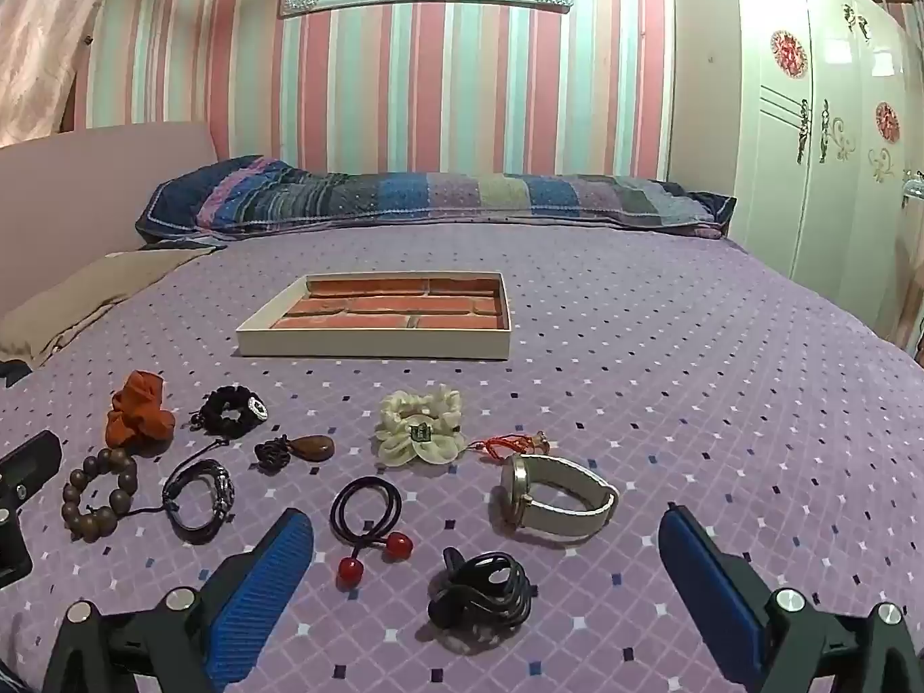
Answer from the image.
**For grasp planning: is the width of the cream flower scrunchie less than 4.3cm?**
no

**The cream flower scrunchie near <420, 425> needs to end up where the white-strap watch near <522, 472> is; how far left/right, up/down and forward/back should it go by the camera's axes? (Unit: centimeters)**
7.3cm to the right, 2.4cm down, 6.6cm back

